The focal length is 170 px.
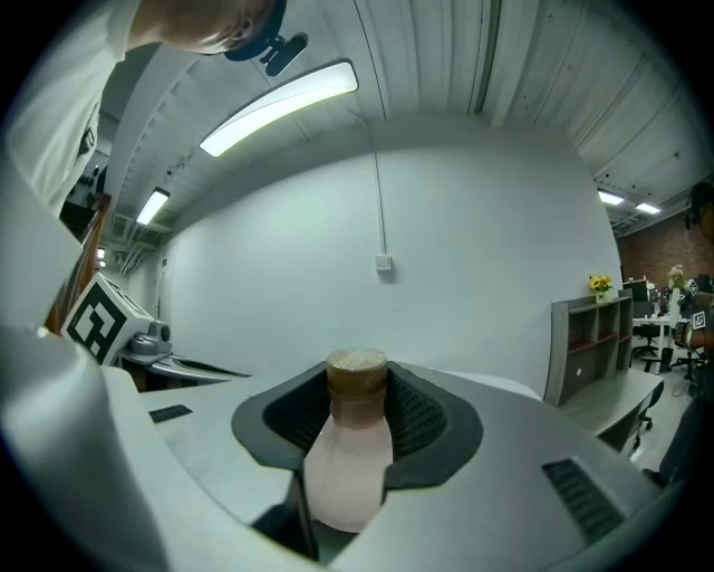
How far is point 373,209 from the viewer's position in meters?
1.06

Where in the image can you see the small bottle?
(347, 442)

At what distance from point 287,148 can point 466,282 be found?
2.02m

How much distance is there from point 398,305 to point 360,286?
254mm

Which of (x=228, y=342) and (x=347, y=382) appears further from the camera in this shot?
(x=228, y=342)

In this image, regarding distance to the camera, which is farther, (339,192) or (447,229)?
(339,192)

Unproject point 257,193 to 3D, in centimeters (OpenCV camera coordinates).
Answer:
(-101.2, -88.6, 143.4)

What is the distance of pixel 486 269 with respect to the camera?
0.83 meters

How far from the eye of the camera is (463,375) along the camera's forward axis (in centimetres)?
68.0

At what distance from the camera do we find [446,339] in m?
0.85

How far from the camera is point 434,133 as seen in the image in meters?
1.00

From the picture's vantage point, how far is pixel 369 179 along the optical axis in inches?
43.08

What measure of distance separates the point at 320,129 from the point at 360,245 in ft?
4.21

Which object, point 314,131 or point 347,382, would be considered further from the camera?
point 314,131

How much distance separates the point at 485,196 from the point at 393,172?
0.64 metres

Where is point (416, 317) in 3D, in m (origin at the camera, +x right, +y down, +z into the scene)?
(0.329, 0.201, 0.910)

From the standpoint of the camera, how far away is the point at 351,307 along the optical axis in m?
1.02

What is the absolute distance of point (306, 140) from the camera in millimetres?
1349
